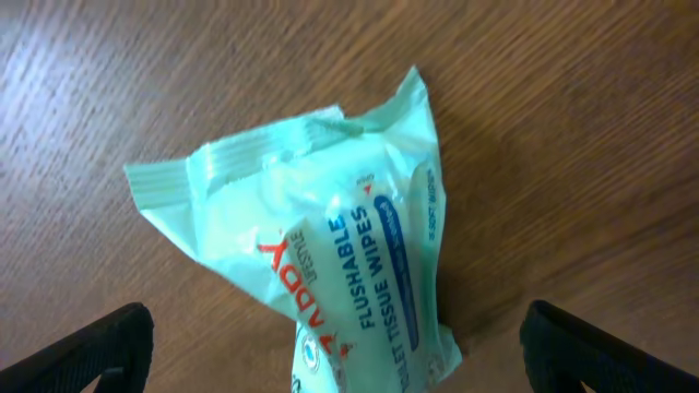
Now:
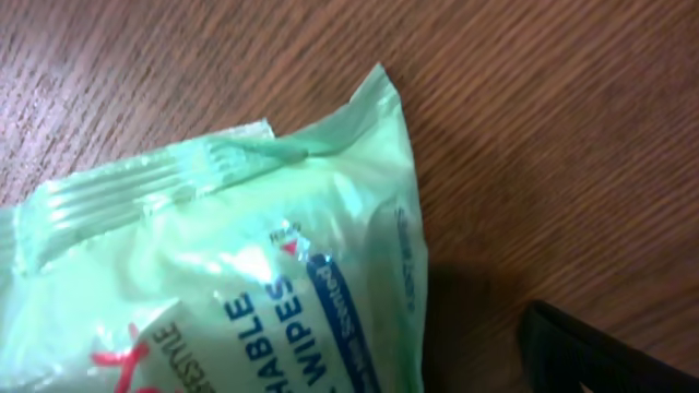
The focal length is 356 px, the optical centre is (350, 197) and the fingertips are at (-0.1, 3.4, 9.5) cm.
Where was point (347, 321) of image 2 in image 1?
[396, 238]
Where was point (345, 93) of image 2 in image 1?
[388, 85]
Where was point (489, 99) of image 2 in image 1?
[492, 95]
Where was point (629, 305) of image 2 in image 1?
[583, 248]
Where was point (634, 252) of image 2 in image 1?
[587, 209]
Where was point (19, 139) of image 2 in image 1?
[133, 111]
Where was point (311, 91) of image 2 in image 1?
[363, 83]
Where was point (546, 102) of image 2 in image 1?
[532, 98]
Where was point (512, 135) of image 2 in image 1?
[506, 122]
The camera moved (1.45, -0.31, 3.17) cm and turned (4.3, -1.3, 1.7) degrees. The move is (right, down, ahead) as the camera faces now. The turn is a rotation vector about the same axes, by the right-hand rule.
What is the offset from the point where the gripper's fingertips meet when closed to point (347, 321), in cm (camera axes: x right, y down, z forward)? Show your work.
Same point in image 1: (396, 238)
Lens distortion: small
With the camera's turn undone = (396, 238) rotated by (-4.3, 1.3, -1.7) degrees = (406, 264)
Parallax in x = 406 - 347 = 59 px
Pixels from centre = 406 - 350 = 56 px
Depth = (focal length * move right - pixels from centre * move ahead) / parallax = (356 * 1.45 - 56 * 3.17) / 59 = (516.2 - 177.52) / 59 = 338.68 / 59 = 5.7 cm
Right of the camera = (x - centre x) * depth / focal length = (347 - 350) * 5.7 / 356 = 0.0 cm
Down from the camera = (y - centre y) * depth / focal length = (321 - 197) * 5.7 / 356 = 2.0 cm
Offset = (right, down, depth) - fingertips = (0.0, 2.0, 5.7) - (-0.1, 3.4, 9.5) = (0.1, -1.4, -3.8) cm
If I closed now, would that point be between the fingertips? no
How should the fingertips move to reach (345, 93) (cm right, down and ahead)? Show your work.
Same point in image 1: (388, 85)
Lens distortion: small
With the camera's turn undone = (388, 85) rotated by (-4.3, 1.3, -1.7) degrees = (392, 112)
Parallax in x = 392 - 345 = 47 px
Pixels from centre = 392 - 350 = 42 px
Depth = (focal length * move right - pixels from centre * move ahead) / parallax = (356 * 1.45 - 42 * 3.17) / 47 = (516.2 - 133.14) / 47 = 383.06 / 47 = 8.2 cm
Right of the camera = (x - centre x) * depth / focal length = (345 - 350) * 8.2 / 356 = -0.1 cm
Down from the camera = (y - centre y) * depth / focal length = (93 - 197) * 8.2 / 356 = -2.4 cm
Offset = (right, down, depth) - fingertips = (-0.1, -2.4, 8.2) - (-0.1, 3.4, 9.5) = (0.0, -5.8, -1.3) cm
If I closed now, would that point be between the fingertips? no
